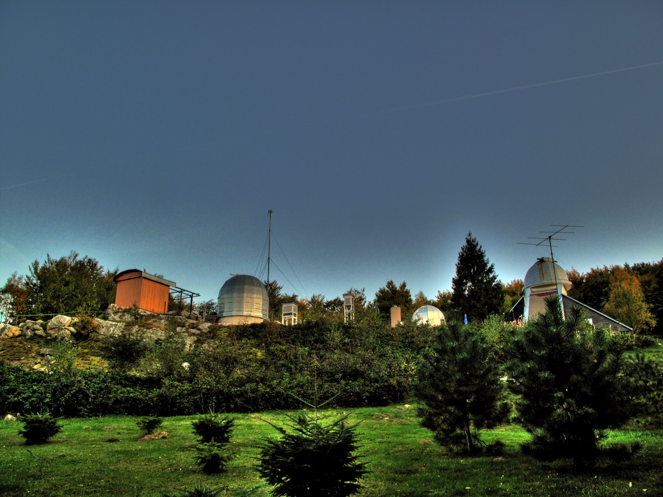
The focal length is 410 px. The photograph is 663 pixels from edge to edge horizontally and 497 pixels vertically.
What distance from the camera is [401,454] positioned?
29.2 ft

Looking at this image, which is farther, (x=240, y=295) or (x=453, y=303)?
(x=453, y=303)

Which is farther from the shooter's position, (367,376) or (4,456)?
(367,376)

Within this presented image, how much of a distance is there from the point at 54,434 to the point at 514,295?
47543 mm

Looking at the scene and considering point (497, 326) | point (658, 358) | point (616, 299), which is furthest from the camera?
point (616, 299)

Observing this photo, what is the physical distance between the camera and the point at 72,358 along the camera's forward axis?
15289 mm

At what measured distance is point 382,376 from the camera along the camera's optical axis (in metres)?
16.7

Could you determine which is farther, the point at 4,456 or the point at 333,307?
the point at 333,307

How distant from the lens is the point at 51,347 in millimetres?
20266

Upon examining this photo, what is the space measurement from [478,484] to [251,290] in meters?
26.2

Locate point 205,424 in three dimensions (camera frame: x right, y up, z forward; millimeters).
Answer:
(-2486, -3465, 8164)

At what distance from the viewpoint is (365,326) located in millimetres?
26047

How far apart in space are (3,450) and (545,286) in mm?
33433

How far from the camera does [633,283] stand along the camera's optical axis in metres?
31.8

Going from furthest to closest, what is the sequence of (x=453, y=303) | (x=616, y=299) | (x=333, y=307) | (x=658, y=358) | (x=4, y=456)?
1. (x=333, y=307)
2. (x=453, y=303)
3. (x=616, y=299)
4. (x=658, y=358)
5. (x=4, y=456)

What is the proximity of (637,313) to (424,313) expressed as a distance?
14167 millimetres

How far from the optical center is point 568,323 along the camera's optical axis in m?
6.44

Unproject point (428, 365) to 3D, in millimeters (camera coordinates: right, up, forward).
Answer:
(2000, -2411, 8555)

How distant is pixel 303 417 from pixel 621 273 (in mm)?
43979

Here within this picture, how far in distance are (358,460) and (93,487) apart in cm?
461

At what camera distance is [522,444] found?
649cm

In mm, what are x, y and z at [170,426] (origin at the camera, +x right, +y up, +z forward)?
(-4643, -5120, 11953)

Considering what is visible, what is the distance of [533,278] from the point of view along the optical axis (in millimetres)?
33250
